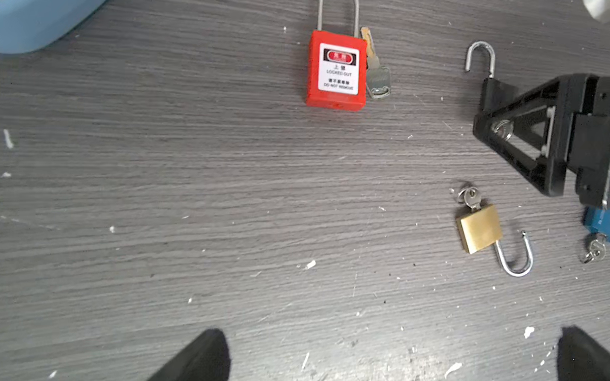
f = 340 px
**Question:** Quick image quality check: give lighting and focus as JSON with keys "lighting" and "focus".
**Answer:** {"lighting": "adequate, with a brighter sheen toward the bottom of the surface", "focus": "slightly soft, main objects still recognisable"}

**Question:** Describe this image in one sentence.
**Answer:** A wrist or gripper camera looks down at a grey wood-grain surface with a red lockout padlock, a brass padlock with its shackle open, some keys, a black item at the right and part of a blue object at the top left.

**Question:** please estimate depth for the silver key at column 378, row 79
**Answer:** Roughly 24.9 centimetres

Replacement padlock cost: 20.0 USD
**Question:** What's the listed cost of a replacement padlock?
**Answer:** The replacement padlock costs 20.0 USD.

